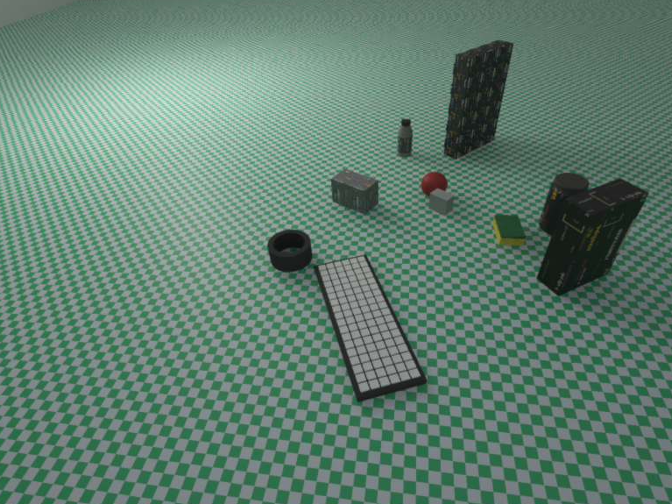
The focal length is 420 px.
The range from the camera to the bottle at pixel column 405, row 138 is 1.34 m.
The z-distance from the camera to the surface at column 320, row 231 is 1.11 m.
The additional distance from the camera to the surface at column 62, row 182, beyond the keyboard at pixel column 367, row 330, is 0.55 m.
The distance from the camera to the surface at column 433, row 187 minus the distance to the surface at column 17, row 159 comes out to -0.37 m.
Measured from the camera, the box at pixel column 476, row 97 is 1.25 m away.
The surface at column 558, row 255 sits 0.85 m from the camera.
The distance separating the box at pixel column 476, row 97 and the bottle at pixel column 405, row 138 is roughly 0.24 m.
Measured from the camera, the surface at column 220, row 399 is 0.75 m away.
